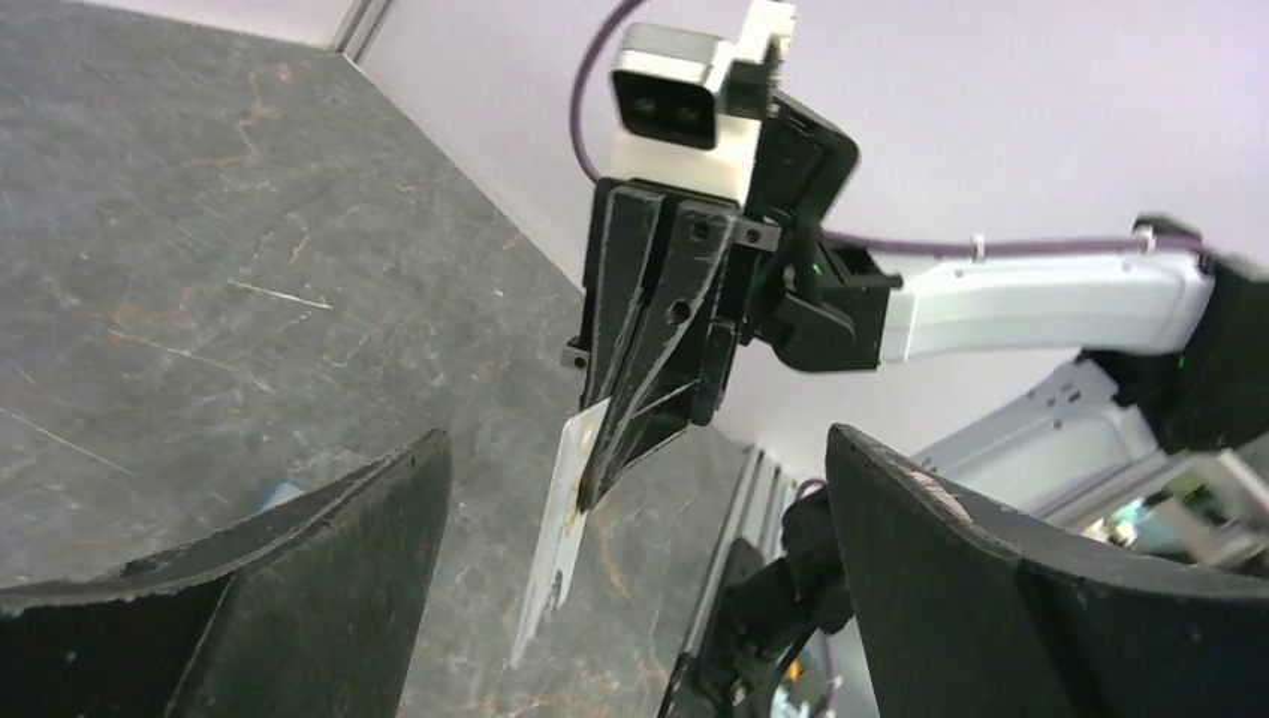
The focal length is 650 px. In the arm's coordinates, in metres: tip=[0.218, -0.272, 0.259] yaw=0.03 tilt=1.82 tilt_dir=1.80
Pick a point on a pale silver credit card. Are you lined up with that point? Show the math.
Pale silver credit card: at (561, 516)
Where the gripper would land if lowered vertically: below the picture
Gap right in the picture ≈ 0.021 m
Gap up in the picture ≈ 0.044 m
Picture right, in the arm's axes = (cos(yaw), sin(yaw)) = (cos(0.03), sin(0.03)) = (1.000, 0.030)
Picture up, in the arm's axes = (-sin(yaw), cos(yaw)) = (-0.030, 1.000)
Move = gap right × picture right + gap up × picture up = 0.021 × (1.000, 0.030) + 0.044 × (-0.030, 1.000) = (0.020, 0.045) m
Target = tip + move = (0.218, -0.272) + (0.020, 0.045) = (0.238, -0.227) m
Length of the move = √(0.020² + 0.045²) = 0.049 m
Lined up (within 0.02 m)? 0.049 ≥ 0.02, so no
